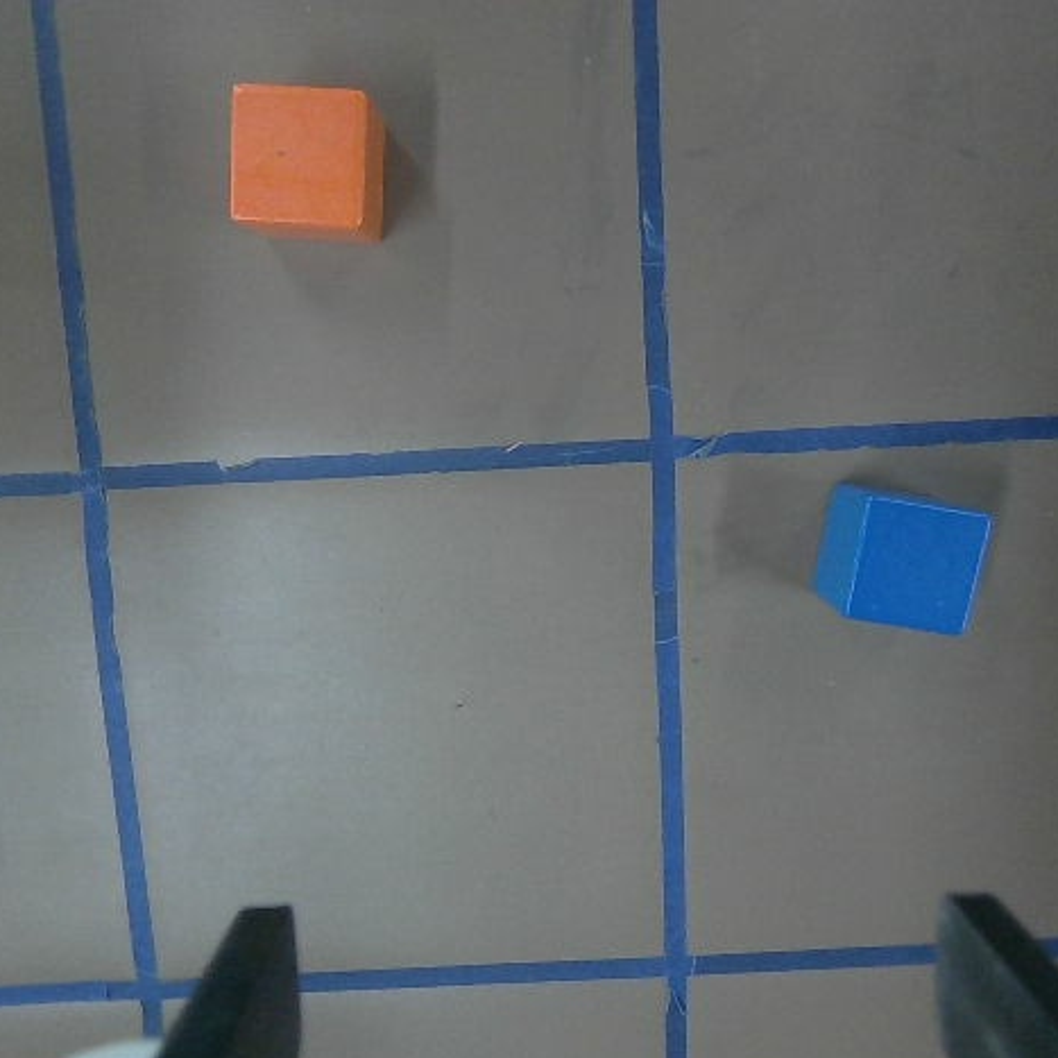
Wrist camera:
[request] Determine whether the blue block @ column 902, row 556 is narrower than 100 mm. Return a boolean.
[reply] true
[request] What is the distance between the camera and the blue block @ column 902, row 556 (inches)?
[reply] It's roughly 15.8 in from the lens.
